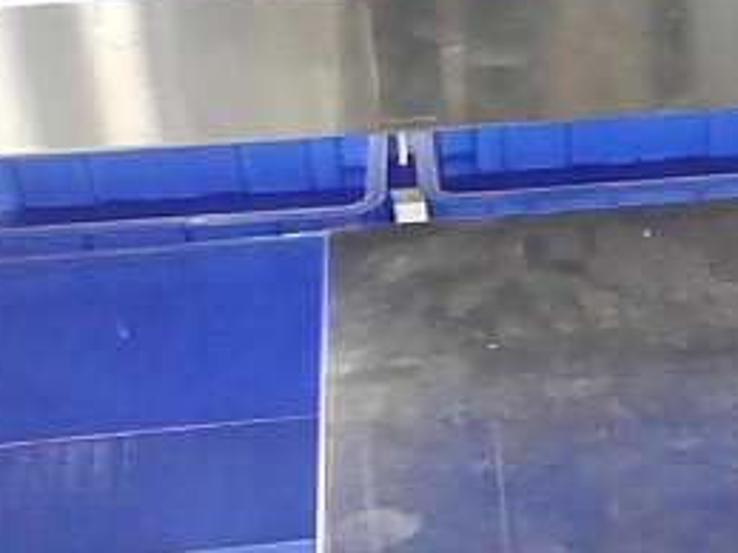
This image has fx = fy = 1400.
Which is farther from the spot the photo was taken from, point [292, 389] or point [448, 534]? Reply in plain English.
The farther one is point [292, 389].

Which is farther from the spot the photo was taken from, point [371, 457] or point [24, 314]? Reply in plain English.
The farther one is point [24, 314].

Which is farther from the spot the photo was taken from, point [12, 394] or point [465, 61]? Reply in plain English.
The farther one is point [12, 394].

